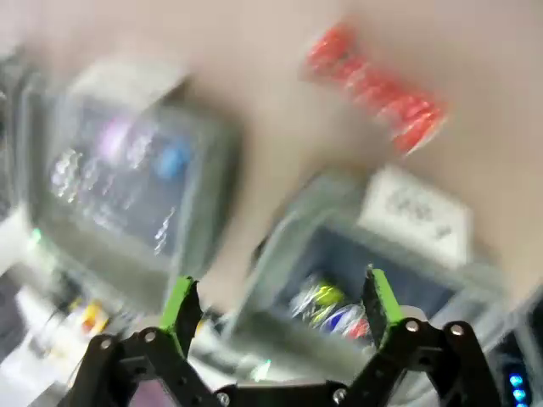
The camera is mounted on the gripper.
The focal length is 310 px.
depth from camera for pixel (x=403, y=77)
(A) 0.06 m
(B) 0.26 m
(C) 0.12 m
B
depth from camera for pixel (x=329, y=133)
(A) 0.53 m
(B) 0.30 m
B
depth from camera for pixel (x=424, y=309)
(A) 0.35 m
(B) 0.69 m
A
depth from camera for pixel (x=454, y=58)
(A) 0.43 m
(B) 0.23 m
B
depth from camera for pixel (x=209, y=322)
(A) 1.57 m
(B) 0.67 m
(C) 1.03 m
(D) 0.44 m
B
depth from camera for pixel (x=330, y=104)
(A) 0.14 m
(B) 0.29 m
B
